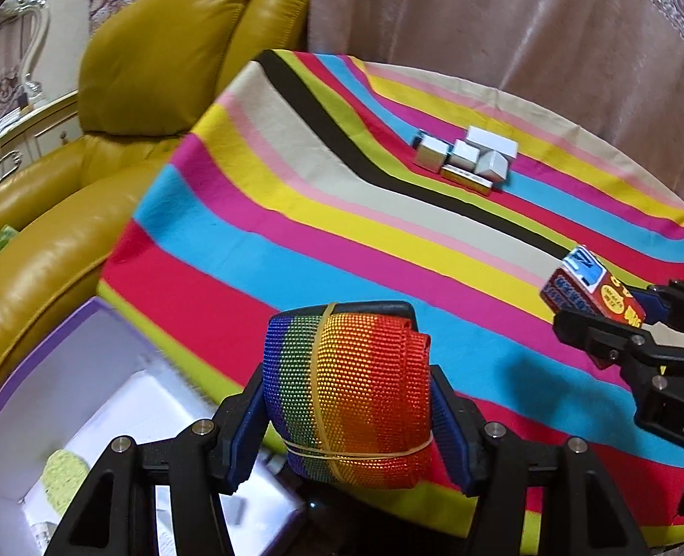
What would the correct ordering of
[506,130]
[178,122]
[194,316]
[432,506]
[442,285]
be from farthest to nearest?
[506,130] > [178,122] > [442,285] > [194,316] > [432,506]

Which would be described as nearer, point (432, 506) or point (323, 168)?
point (432, 506)

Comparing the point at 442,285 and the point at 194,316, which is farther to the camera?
the point at 442,285

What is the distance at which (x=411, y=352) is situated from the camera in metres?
0.09

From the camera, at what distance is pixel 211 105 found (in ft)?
1.32

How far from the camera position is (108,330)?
192 mm

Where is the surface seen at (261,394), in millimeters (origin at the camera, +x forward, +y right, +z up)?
(94, -28, -40)

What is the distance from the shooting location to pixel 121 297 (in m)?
0.20

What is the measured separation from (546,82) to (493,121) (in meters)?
0.15

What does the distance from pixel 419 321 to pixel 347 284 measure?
0.208ft

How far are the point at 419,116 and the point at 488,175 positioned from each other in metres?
0.18

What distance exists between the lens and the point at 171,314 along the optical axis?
0.654ft

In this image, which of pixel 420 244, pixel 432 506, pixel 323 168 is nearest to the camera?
pixel 432 506

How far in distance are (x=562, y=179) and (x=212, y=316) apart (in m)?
0.57

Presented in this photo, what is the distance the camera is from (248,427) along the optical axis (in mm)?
79

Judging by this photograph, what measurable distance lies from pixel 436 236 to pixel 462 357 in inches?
5.67

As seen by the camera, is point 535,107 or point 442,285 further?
point 535,107

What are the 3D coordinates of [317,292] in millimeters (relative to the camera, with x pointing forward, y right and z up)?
(228, -19, -11)

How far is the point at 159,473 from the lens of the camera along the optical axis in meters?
0.06

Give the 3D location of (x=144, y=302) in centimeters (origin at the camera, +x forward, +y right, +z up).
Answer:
(20.3, -15.9, -1.8)

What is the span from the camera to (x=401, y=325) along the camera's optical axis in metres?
0.09

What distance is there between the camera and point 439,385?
0.10 meters

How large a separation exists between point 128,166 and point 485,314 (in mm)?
653
